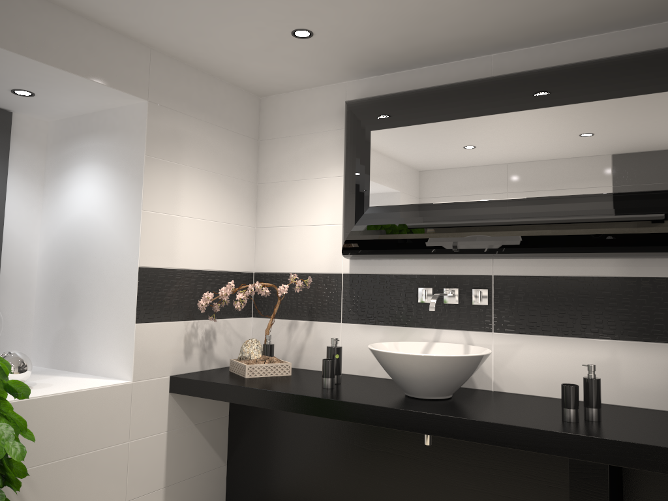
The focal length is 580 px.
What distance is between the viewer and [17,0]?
2.37 meters

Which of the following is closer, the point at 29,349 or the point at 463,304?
the point at 463,304

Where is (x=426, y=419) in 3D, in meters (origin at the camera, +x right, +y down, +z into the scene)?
(0.36, 0.74, 2.27)

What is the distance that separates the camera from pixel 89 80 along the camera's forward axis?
266 centimetres

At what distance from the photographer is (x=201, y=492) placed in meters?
3.18

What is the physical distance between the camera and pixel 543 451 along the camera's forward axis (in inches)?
80.1

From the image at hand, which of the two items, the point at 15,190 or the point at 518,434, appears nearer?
the point at 518,434

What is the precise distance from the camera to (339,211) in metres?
3.34

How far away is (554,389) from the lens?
2.65m

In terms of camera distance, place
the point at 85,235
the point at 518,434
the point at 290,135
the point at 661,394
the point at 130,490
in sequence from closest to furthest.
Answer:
the point at 518,434, the point at 661,394, the point at 130,490, the point at 85,235, the point at 290,135

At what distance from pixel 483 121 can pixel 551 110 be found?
0.98ft

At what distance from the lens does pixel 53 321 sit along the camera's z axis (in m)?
3.17

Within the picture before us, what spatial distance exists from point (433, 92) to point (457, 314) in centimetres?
112

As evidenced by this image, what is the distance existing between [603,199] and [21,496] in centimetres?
265

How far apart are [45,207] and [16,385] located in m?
1.56

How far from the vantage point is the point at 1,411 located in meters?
2.02

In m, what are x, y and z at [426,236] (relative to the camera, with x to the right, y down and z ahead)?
(0.45, 0.02, 2.81)

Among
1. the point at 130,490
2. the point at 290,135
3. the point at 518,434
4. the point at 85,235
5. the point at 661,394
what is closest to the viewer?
the point at 518,434

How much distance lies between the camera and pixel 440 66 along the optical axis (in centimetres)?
309

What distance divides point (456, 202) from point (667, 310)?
1.00 m

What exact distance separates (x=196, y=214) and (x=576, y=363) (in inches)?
81.4

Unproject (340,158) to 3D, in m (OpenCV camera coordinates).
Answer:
(0.04, -0.42, 3.36)

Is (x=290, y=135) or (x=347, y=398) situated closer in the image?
(x=347, y=398)
